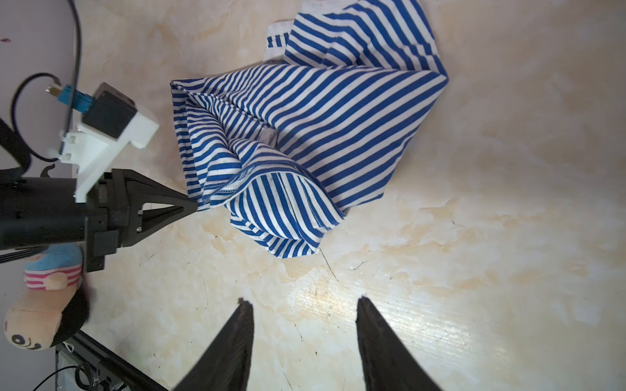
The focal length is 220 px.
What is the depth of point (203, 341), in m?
0.297
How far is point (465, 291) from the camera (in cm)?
17.2
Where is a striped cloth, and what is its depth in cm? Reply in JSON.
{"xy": [294, 133], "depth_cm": 20.7}
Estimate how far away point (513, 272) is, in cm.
15.9
